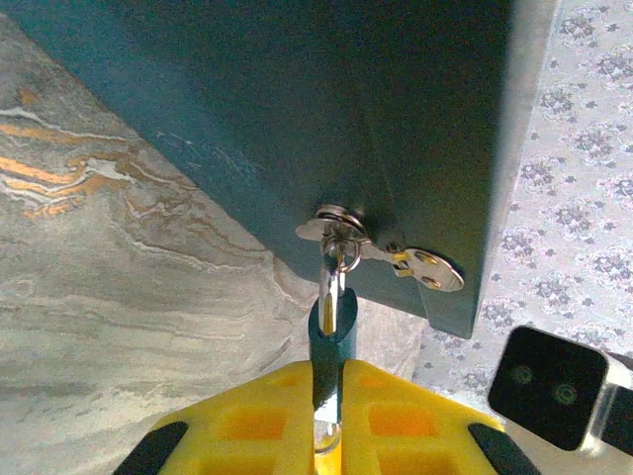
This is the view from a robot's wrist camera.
I need to know if pixel (x=103, y=276) is closer than 20 centimeters to the camera.

yep

Please compute the straight-line distance between pixel (x=51, y=379) and pixel (x=543, y=155). Use centimetres. Tell me briefly.

Estimated: 68.3 centimeters.

Compute the depth of pixel (x=543, y=155) in camera coordinates. Use centimetres. Tell me briefly.

Maybe 60.6 centimeters.

Which is nearer to the camera, would you say: pixel (x=597, y=326) or pixel (x=16, y=152)? Answer in a sentence.

Pixel (x=16, y=152) is the nearer one.

How far off is pixel (x=103, y=276) from pixel (x=597, y=326) (centimetres)? Tell me briefly.

Around 67.1 centimeters.

